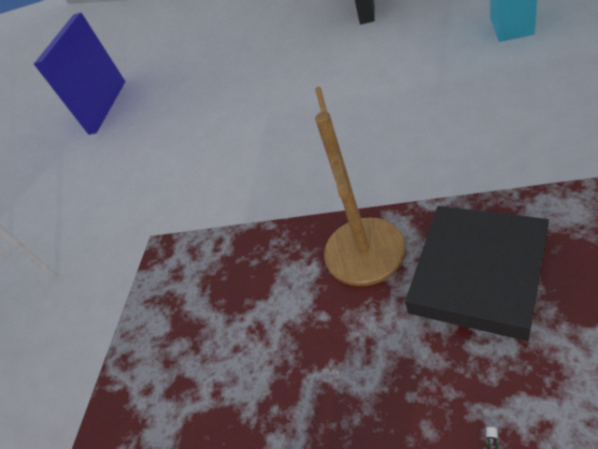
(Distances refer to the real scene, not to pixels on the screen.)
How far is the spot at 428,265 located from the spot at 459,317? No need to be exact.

approx 0.10 m

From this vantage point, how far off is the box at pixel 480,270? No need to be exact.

The camera is 0.73 m from the box at pixel 480,270.

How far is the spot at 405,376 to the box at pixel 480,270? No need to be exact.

roughly 0.20 m

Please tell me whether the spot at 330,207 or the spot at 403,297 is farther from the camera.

The spot at 330,207, it's more distant.

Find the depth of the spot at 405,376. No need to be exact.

Roughly 0.70 m.

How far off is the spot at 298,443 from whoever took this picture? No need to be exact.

About 0.68 m from the camera.

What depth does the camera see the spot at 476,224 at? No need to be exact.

Maybe 0.79 m.

